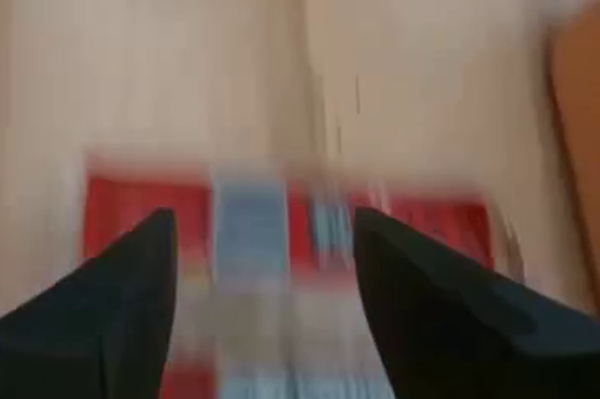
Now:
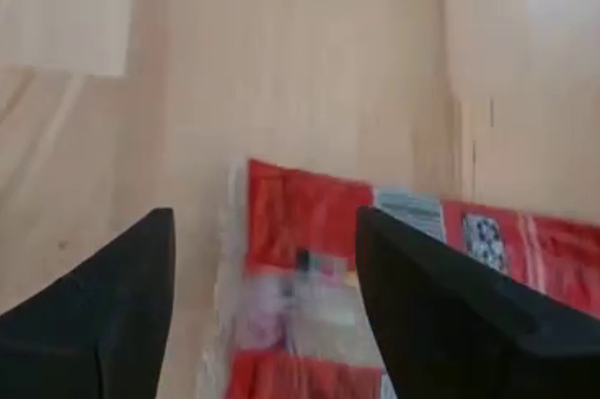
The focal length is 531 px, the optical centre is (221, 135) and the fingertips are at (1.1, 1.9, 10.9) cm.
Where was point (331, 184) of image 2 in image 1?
[173, 180]
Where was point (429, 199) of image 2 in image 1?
[278, 182]
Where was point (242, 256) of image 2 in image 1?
[82, 255]
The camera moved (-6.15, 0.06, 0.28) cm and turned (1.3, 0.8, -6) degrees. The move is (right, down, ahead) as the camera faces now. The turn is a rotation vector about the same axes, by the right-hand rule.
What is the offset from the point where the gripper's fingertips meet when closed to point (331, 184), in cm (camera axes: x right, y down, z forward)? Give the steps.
Match in image 1: (173, 180)
Lens distortion: small
Corrected for the turn = (173, 180) rotated by (-1.3, -0.8, 6) degrees = (160, 187)
Parallax in x = 160 - 331 = -171 px
Pixels from centre = 160 - 221 = -61 px
Depth = (focal length × move right - pixels from centre × move ahead) / parallax = (531 × (-6.15) - (-61) × 0.28) / (-171) = (-3265.65 - (-17.08)) / (-171) = -3248.57 / (-171) = 19.0 cm
Right of the camera = (x - centre x) × depth / focal length = (331 - 221) × 19.0 / 531 = 3.9 cm
Down from the camera = (y - centre y) × depth / focal length = (184 - 135) × 19.0 / 531 = 1.8 cm
Offset = (right, down, depth) - fingertips = (3.9, 1.8, 19.0) - (1.1, 1.9, 10.9) = (2.8, -0.1, 8.1) cm
Between the fingers? no
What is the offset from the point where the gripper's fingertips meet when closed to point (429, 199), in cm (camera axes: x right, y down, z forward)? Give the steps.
Match in image 1: (278, 182)
Lens distortion: small
Corrected for the turn = (278, 182) rotated by (-1.3, -0.8, 6) degrees = (265, 199)
Parallax in x = 265 - 429 = -164 px
Pixels from centre = 265 - 221 = 44 px
Depth = (focal length × move right - pixels from centre × move ahead) / parallax = (531 × (-6.15) - 44 × 0.28) / (-164) = (-3265.65 - 12.32) / (-164) = -3277.97 / (-164) = 20.0 cm
Right of the camera = (x - centre x) × depth / focal length = (429 - 221) × 20.0 / 531 = 7.8 cm
Down from the camera = (y - centre y) × depth / focal length = (199 - 135) × 20.0 / 531 = 2.4 cm
Offset = (right, down, depth) - fingertips = (7.8, 2.4, 20.0) - (1.1, 1.9, 10.9) = (6.7, 0.5, 9.1) cm
Between the fingers? no
